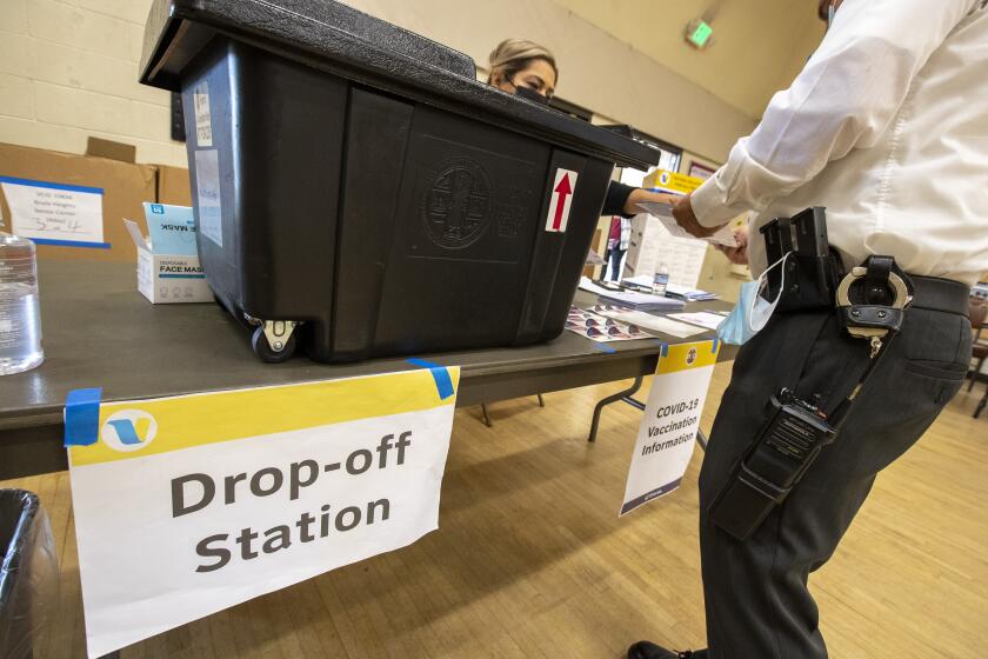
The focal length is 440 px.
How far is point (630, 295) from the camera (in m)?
1.33
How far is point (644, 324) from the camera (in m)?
1.11
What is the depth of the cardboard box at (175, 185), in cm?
191.5
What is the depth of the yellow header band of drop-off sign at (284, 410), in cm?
44.1
